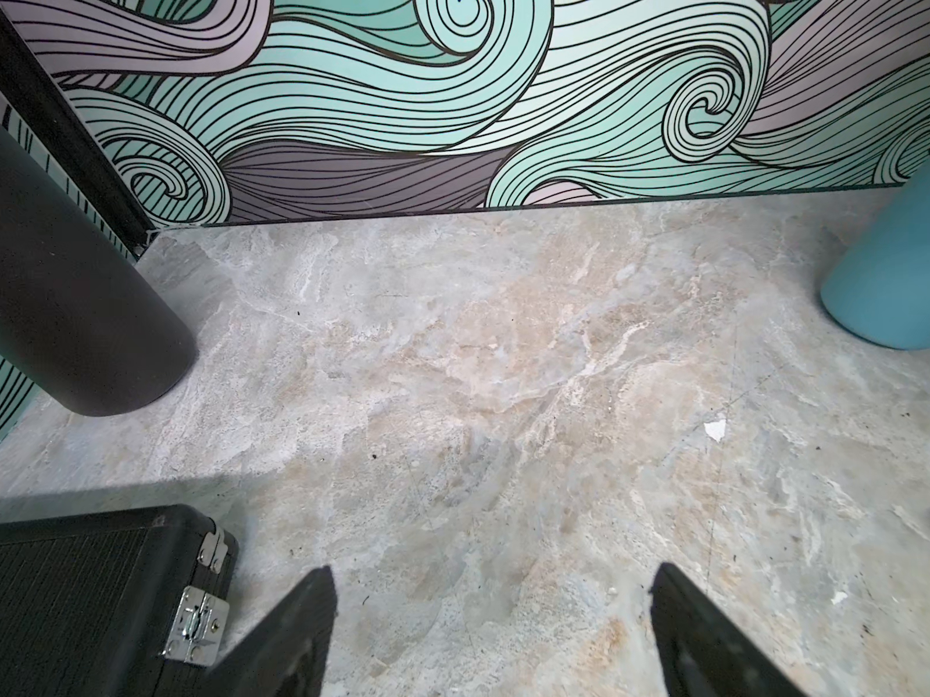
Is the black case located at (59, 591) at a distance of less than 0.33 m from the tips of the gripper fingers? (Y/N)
Y
